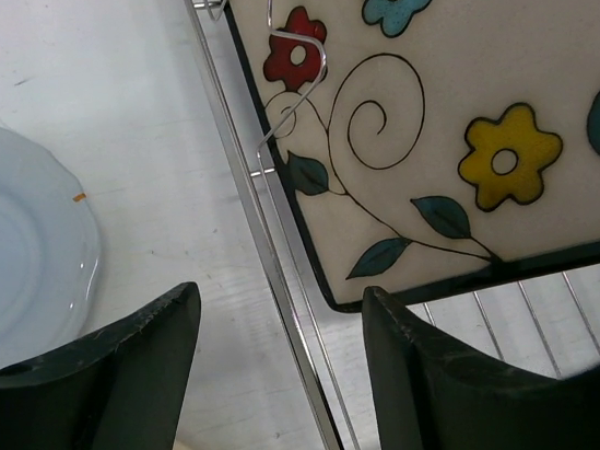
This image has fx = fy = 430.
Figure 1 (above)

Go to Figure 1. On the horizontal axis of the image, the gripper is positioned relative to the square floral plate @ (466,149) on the left.
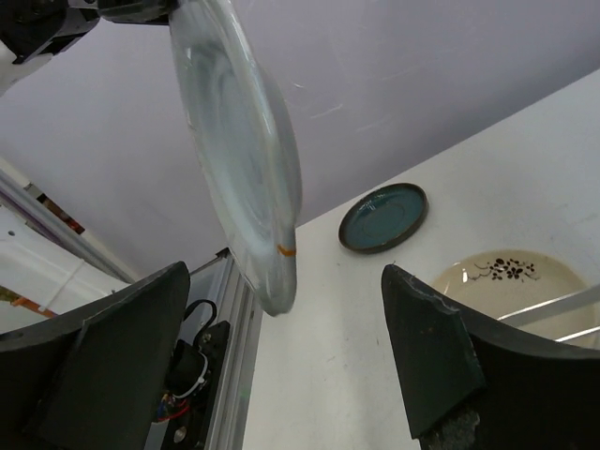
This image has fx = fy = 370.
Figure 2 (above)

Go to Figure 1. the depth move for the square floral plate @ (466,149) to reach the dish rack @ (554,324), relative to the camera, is farther
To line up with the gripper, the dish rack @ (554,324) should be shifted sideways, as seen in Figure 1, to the left.
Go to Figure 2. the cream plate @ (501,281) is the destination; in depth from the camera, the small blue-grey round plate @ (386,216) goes closer
